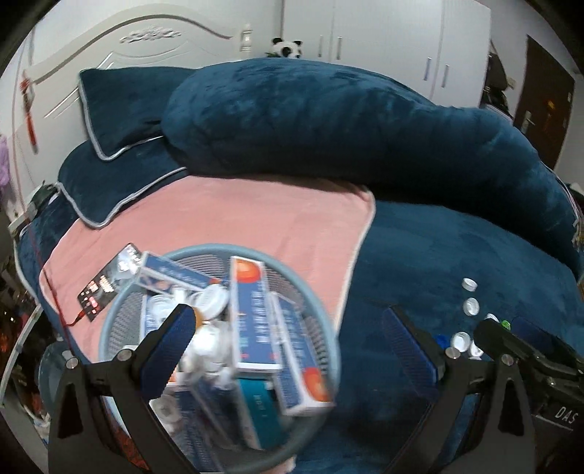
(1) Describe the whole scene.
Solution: A bed with a pale headboard has dark blue bedding rolled back over a pink sheet. A round container full of small boxes and other items sits on it, with a few small round pieces scattered to the right. Black gripper parts show in the foreground, and white cabinets stand in the background.
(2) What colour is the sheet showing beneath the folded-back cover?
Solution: Light pink
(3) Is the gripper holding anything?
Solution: No, the gripper does not appear to be holding anything.
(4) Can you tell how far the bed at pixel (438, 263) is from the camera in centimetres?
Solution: ~37.3 cm
